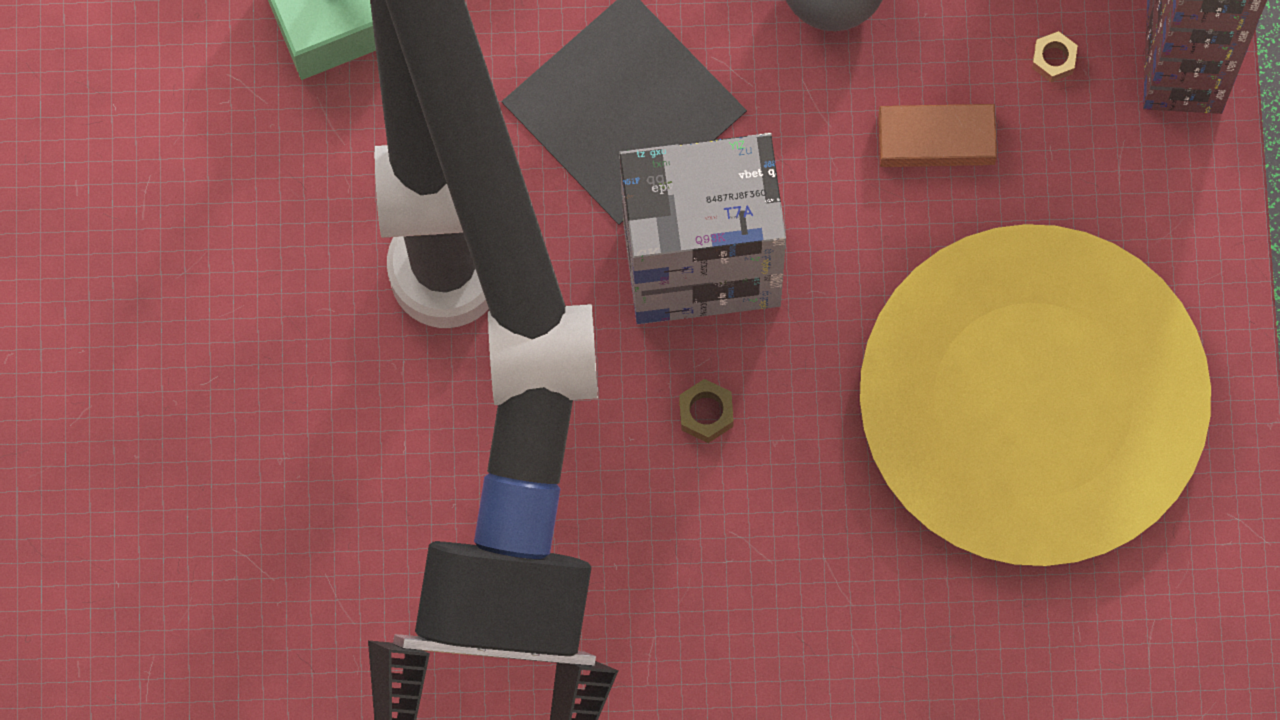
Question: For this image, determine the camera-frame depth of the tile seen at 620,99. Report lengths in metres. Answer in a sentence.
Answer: The distance from the camera to the tile seen at 620,99 is 2.79 m.

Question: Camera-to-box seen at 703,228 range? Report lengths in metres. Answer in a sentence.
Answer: The camera is separated from the box seen at 703,228 by 2.61 m.

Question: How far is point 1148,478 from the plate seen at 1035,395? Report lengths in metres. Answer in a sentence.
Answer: The distance separating point 1148,478 and the plate seen at 1035,395 is roughly 0.09 m.

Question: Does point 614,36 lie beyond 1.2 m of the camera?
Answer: yes

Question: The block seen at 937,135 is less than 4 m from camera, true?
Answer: yes

